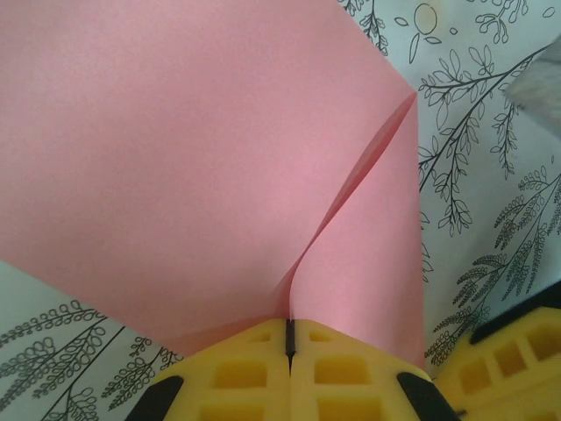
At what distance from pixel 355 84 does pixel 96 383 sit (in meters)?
0.100

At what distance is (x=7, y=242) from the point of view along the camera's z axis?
0.069 meters

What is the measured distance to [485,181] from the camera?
12.0cm

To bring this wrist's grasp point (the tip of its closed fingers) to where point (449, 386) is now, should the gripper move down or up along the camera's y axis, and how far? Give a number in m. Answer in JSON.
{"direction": "down", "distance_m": 0.022}

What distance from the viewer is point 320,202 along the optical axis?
96 millimetres

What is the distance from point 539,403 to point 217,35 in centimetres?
12.0

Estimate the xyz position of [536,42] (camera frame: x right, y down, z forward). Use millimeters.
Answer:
(91, -61, 123)

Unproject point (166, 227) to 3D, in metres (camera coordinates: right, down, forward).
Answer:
(-0.028, 0.004, 0.081)

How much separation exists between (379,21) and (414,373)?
91mm

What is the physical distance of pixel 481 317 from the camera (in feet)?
0.414

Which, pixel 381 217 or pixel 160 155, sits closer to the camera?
pixel 160 155

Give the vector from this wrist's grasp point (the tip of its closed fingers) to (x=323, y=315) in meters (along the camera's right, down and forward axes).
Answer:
(0.010, -0.004, 0.006)

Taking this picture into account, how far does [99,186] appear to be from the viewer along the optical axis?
74 mm

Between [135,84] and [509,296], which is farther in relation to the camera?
[509,296]

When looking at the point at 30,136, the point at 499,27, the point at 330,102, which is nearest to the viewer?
the point at 30,136

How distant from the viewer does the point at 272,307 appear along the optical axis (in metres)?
0.093

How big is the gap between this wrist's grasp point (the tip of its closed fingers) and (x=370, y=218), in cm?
4.1

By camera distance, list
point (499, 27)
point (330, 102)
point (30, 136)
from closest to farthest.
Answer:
point (30, 136), point (330, 102), point (499, 27)

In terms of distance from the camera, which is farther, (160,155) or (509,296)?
(509,296)

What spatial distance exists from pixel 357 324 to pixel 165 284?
0.191 feet

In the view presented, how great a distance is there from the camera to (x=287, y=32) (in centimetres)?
8.7

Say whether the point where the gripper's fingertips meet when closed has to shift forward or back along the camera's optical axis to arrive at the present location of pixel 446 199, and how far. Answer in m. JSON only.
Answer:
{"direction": "forward", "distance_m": 0.020}

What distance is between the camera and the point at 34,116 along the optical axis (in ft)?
0.225

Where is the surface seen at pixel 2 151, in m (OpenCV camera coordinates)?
(-0.056, -0.012, 0.067)

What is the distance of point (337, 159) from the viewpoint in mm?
96

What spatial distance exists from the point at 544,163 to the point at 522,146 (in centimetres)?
1.5

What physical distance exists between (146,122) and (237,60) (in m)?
0.027
